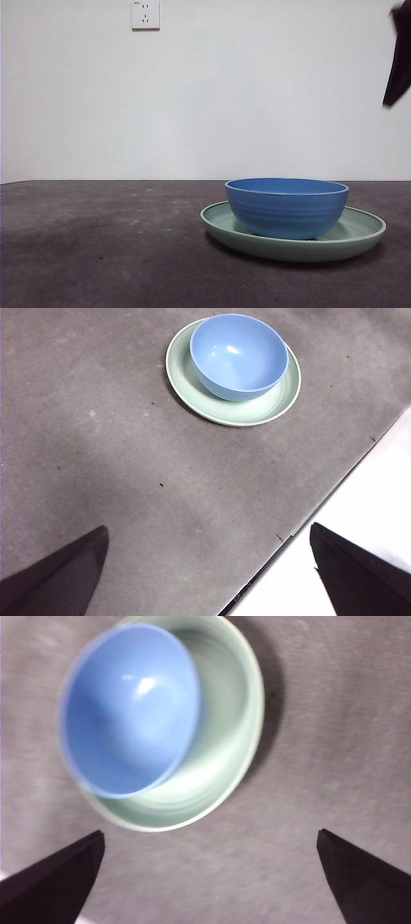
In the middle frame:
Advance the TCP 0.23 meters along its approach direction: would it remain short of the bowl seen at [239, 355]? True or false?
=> true
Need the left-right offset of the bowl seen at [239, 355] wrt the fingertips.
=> It's 0.043 meters to the right.
